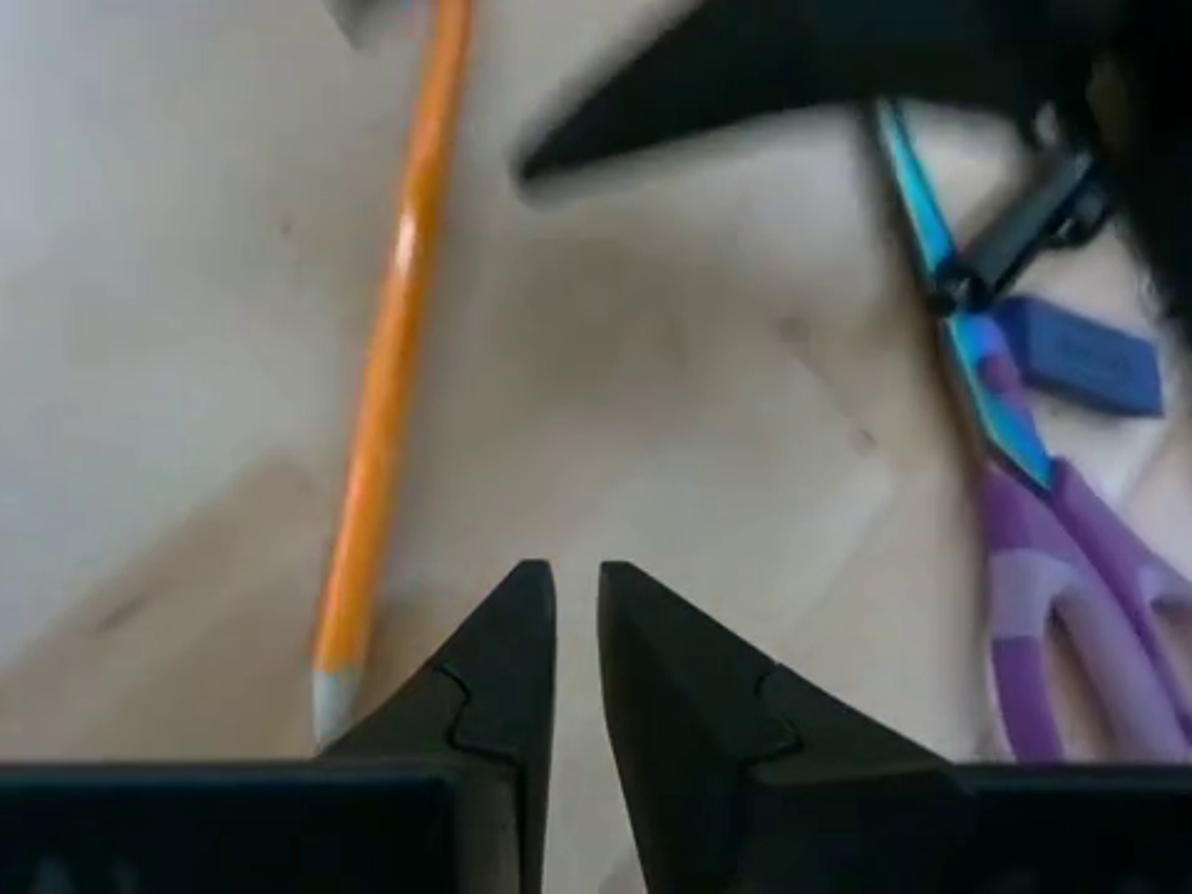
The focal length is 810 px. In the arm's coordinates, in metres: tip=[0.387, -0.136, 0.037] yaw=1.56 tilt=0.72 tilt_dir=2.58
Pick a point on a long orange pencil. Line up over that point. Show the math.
Long orange pencil: at (396, 331)
Going straight down, the gripper lands at: (501, 605)
Error right in the picture ≈ -0.019 m
Error up in the picture ≈ 0.045 m
Picture right, in the arm's axes = (cos(yaw), sin(yaw)) = (cos(1.56), sin(1.56)) = (0.011, 1.000)
Picture up, in the arm's axes = (-sin(yaw), cos(yaw)) = (-1.000, 0.011)
Move = error right × picture right + error up × picture up = -0.019 × (0.011, 1.000) + 0.045 × (-1.000, 0.011) = (-0.045, -0.019) m
New position = tip + move = (0.387, -0.136) + (-0.045, -0.019) = (0.342, -0.155) m
Length of the move = √((-0.045)² + (-0.019)²) = 0.049 m
Lined up already (within 0.02 m)? 0.049 ≥ 0.02, so no
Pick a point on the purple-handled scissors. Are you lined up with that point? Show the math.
Purple-handled scissors: at (1076, 572)
Going straight down, the gripper lands at: (501, 605)
Error right in the picture ≈ 0.120 m
Error up in the picture ≈ 0.008 m
Picture right, in the arm's axes = (cos(yaw), sin(yaw)) = (cos(1.56), sin(1.56)) = (0.011, 1.000)
Picture up, in the arm's axes = (-sin(yaw), cos(yaw)) = (-1.000, 0.011)
Move = error right × picture right + error up × picture up = 0.120 × (0.011, 1.000) + 0.008 × (-1.000, 0.011) = (-0.007, 0.120) m
New position = tip + move = (0.387, -0.136) + (-0.007, 0.120) = (0.380, -0.016) m
Length of the move = √((-0.007)² + 0.120²) = 0.120 m
Lined up (within 0.02 m)? 0.120 ≥ 0.02, so no
